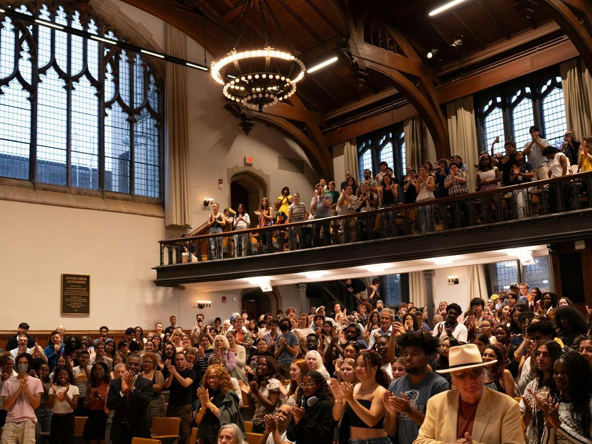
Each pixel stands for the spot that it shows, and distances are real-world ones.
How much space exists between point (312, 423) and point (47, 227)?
12.2 metres

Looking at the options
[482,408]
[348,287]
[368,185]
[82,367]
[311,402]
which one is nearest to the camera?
[482,408]

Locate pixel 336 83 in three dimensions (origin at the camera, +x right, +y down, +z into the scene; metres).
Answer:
(1.12, -3.83, 18.87)

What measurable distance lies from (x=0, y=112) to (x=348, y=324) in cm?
1043

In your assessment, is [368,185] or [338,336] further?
[368,185]

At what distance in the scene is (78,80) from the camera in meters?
16.9

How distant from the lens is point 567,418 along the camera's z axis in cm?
345

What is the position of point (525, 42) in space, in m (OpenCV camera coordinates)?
(5.02, -3.92, 15.05)

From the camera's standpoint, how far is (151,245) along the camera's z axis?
1716 cm

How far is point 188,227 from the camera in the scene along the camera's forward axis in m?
17.7

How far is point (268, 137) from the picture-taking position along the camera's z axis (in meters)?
20.0

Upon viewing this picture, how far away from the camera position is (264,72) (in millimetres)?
11791

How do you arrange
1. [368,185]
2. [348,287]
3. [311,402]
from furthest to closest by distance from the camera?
[348,287] > [368,185] > [311,402]

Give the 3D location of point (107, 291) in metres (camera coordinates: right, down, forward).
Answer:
(-4.58, 1.69, 16.06)

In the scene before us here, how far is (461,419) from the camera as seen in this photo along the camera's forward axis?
3.24m

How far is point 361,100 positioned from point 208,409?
14.0 meters

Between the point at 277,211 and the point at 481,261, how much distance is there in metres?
5.79

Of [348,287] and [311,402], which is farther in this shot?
[348,287]

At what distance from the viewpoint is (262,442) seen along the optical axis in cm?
547

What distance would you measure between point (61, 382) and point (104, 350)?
227 cm

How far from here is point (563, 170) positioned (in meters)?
11.4

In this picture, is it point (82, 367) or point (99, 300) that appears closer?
point (82, 367)

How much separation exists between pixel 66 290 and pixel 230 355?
8.21 metres
